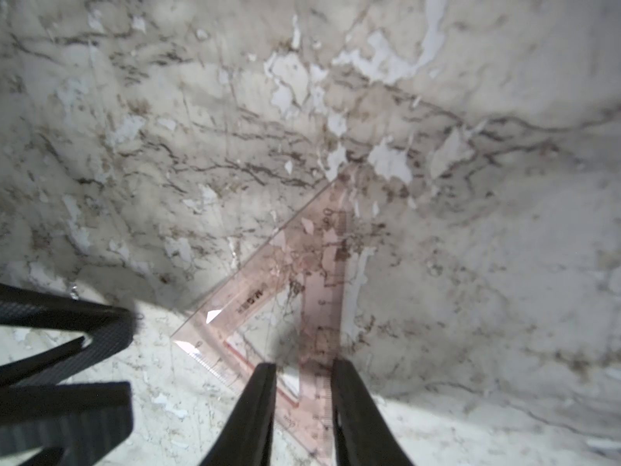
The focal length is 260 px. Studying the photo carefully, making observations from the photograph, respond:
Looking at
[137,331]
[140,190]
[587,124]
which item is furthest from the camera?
[137,331]

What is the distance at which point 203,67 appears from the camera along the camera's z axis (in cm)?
7.2

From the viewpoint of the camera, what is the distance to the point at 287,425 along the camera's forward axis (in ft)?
0.363

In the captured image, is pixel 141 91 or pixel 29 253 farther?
pixel 29 253

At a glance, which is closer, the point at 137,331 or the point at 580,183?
the point at 580,183

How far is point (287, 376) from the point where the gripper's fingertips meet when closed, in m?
0.010

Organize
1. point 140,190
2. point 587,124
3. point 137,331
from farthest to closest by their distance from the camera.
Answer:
point 137,331 > point 140,190 > point 587,124

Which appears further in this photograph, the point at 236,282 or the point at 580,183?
the point at 236,282

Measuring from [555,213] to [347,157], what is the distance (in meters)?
0.055

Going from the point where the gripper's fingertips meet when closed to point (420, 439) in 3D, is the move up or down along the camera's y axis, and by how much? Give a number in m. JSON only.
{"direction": "down", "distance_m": 0.023}

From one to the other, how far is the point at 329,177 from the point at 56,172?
0.099m

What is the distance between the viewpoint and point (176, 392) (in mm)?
116

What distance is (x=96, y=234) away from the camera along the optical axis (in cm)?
9.6

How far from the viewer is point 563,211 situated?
0.232 feet

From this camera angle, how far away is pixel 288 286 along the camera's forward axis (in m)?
0.091

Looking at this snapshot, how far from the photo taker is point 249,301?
9.5cm

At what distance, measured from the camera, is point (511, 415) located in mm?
92

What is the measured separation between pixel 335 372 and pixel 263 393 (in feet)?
0.083

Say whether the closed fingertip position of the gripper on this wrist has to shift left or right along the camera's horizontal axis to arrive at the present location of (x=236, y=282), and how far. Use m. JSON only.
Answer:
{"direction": "left", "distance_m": 0.022}

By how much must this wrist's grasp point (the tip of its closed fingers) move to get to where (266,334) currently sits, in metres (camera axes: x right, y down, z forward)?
(-0.012, -0.014, 0.003)

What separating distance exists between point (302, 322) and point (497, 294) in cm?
6.1

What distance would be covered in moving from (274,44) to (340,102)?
0.022 metres

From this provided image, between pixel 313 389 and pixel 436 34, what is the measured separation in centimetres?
11.2

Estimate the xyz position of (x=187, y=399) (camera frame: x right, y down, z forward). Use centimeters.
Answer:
(-5.6, 7.1, 11.6)

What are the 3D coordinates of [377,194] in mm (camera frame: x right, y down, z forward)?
(19, -10, 76)

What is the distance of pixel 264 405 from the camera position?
7.3 centimetres

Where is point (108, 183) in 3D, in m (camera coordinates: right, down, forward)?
(-0.072, -0.016, 0.088)
